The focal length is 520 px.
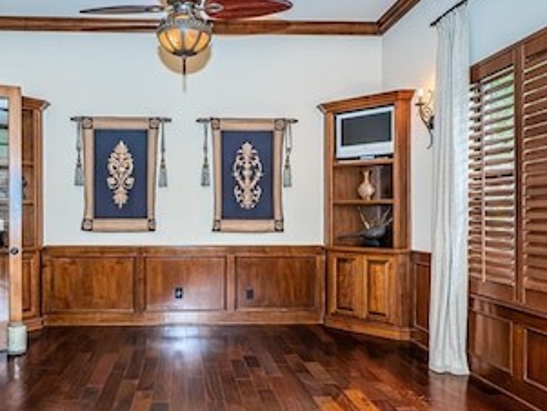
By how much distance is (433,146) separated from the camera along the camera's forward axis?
4987mm

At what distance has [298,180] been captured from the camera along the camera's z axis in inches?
248

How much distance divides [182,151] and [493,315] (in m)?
3.59

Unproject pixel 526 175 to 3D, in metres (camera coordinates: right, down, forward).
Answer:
(1.63, -0.18, 3.77)

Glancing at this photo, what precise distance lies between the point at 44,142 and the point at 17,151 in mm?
1157

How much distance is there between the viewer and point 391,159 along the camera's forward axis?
226 inches

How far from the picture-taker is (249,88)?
20.4ft

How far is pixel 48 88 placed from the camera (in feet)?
19.0

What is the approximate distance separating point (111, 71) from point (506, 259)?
174 inches

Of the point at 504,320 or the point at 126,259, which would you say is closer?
the point at 504,320

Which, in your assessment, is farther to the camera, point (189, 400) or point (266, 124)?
point (266, 124)

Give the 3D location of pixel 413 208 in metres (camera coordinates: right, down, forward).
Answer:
(1.37, 0.04, 5.60)

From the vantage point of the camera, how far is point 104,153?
584 centimetres

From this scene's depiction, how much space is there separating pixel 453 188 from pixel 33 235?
426cm

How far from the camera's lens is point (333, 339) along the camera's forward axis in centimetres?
548

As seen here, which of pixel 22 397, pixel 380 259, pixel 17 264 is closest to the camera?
pixel 22 397

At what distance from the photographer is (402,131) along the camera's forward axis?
18.6 ft

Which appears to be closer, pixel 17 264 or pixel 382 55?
pixel 17 264

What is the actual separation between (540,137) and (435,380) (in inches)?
75.5

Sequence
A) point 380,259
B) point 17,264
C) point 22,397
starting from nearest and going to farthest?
point 22,397 < point 17,264 < point 380,259

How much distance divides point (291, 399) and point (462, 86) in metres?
2.75

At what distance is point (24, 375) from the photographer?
3861 millimetres

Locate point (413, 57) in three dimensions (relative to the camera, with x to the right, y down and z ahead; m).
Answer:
(1.36, -1.47, 5.67)
